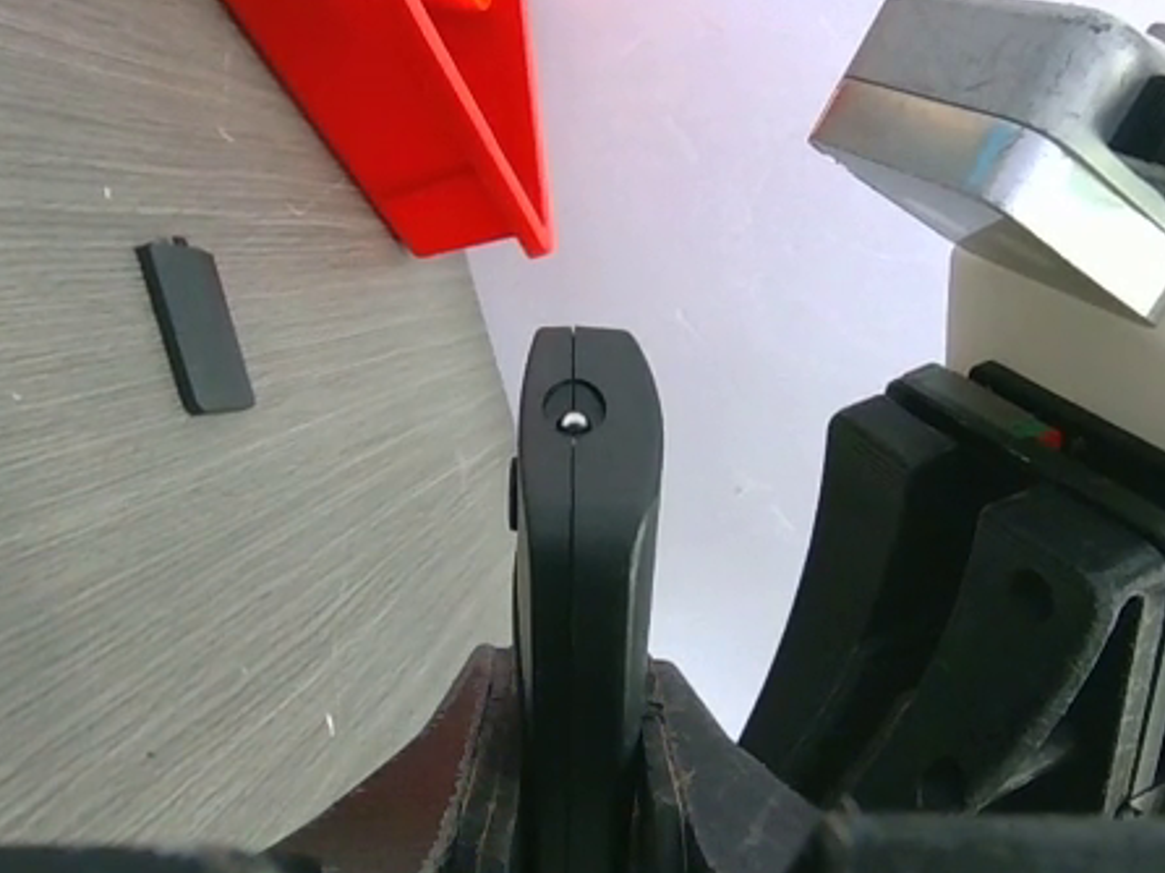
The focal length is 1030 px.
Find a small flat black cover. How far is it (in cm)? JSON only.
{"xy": [197, 322], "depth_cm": 34.5}
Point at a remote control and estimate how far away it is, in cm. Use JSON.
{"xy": [589, 513], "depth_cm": 9.5}
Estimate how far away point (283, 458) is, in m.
0.39
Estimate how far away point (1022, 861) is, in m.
0.03
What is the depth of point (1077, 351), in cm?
15.0
